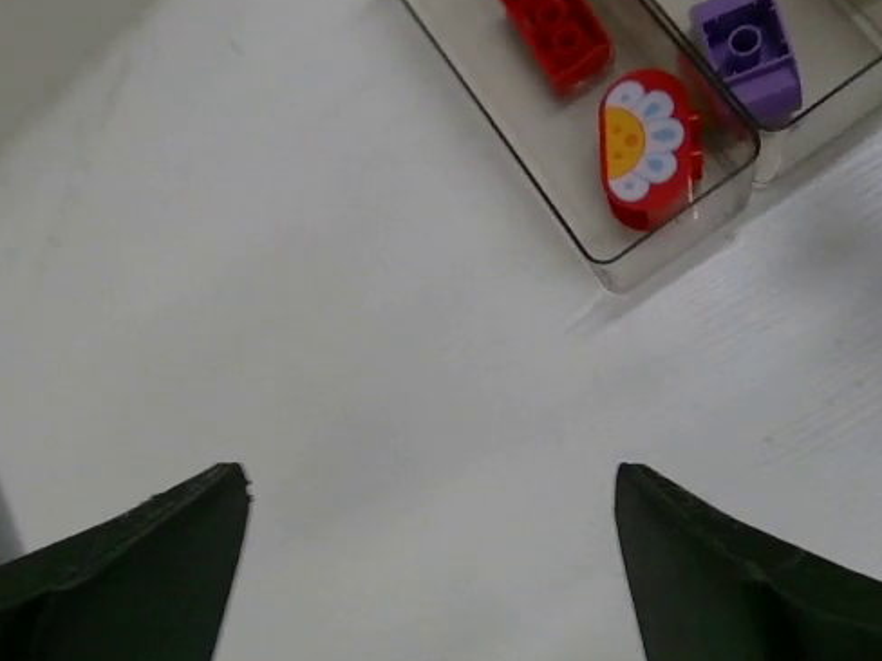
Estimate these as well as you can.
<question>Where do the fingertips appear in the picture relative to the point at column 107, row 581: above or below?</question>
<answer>above</answer>
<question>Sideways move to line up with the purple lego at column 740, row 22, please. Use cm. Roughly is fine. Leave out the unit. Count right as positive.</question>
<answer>13</answer>
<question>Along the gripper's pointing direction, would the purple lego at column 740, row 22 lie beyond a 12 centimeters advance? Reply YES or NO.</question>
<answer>YES</answer>
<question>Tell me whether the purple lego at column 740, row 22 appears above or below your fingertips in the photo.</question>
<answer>above</answer>
